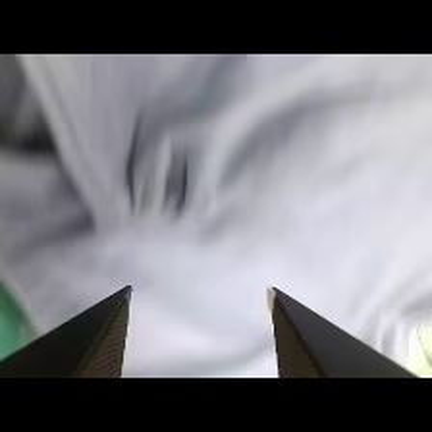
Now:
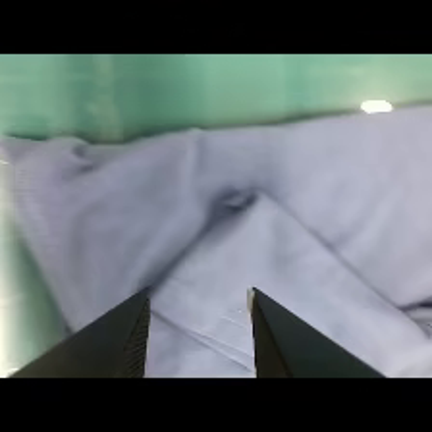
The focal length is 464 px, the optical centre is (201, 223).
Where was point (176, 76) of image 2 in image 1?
out of view
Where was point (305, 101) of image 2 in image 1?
out of view
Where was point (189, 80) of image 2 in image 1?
out of view
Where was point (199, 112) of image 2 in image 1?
out of view
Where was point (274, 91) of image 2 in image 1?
out of view
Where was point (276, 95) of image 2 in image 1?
out of view
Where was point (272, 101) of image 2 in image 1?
out of view
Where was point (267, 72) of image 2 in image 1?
out of view
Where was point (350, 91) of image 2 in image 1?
out of view
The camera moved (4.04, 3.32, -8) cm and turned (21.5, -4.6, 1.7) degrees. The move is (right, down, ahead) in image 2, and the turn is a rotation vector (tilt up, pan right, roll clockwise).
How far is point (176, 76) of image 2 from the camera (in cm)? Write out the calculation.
Same point in image 1: out of view, so can't triangulate
Depth by eye ≈ 26.5 cm
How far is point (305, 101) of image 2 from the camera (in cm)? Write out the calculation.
Same point in image 1: out of view, so can't triangulate
Depth by eye ≈ 29.5 cm
